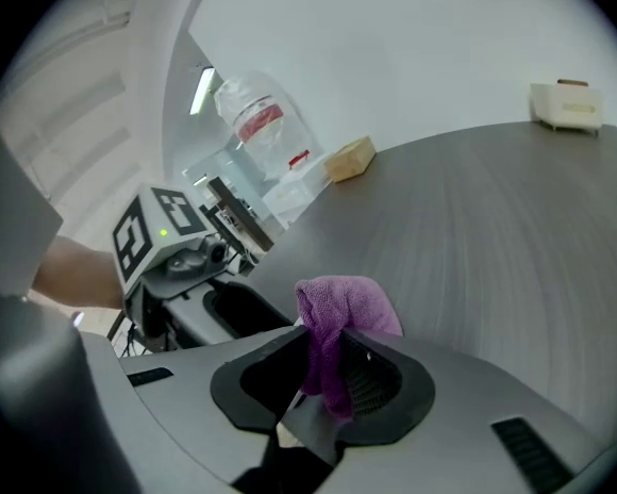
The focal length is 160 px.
[request] Camera distance of the spot at pixel column 283, row 115? Answer in centimeters. Digits only.
[reply] 50.5
[request] I'm checking: the purple cloth @ column 333, row 318 further than 14 centimeters from the camera? (yes/no)
[reply] No
[request] What's the z-distance of the spot at pixel column 227, row 149 from the camera? Answer in centimeters. Digits only.
[reply] 354.4
